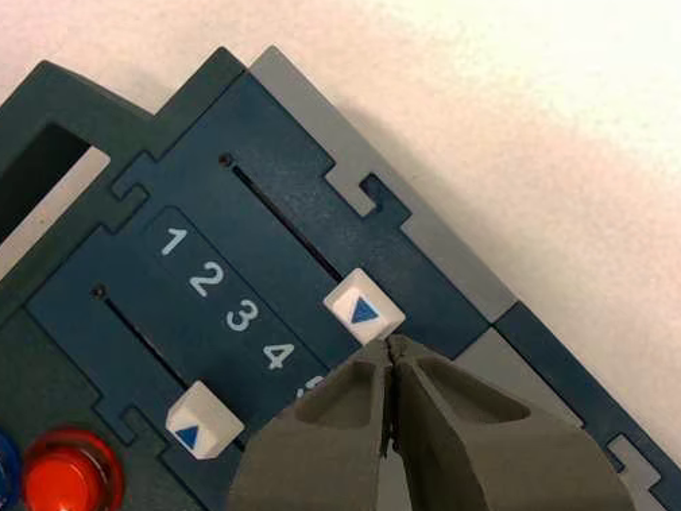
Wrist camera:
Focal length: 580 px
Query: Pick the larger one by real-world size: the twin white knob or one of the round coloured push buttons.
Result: the round coloured push buttons
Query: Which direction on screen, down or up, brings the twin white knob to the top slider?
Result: up
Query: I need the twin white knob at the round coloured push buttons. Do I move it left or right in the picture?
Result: left
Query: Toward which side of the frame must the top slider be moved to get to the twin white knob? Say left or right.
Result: left
